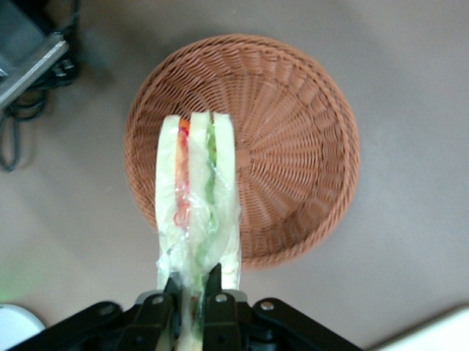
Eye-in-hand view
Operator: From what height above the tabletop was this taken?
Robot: It's 15.5 inches up.
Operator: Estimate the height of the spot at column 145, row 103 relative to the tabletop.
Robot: It's 2.0 inches up.
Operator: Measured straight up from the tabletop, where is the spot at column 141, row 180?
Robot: It's 1.8 inches up.
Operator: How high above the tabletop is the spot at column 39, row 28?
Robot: It's 2.6 inches up.
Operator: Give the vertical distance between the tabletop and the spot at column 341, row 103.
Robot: Its height is 2.2 inches.
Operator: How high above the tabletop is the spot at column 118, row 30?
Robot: It's 0.0 inches up.
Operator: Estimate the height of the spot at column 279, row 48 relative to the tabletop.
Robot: Its height is 2.2 inches.
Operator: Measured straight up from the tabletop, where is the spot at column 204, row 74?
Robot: It's 1.0 inches up.
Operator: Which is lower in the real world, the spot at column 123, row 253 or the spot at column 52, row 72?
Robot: It's the spot at column 123, row 253.
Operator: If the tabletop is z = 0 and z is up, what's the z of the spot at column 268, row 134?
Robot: It's 0.7 inches up.
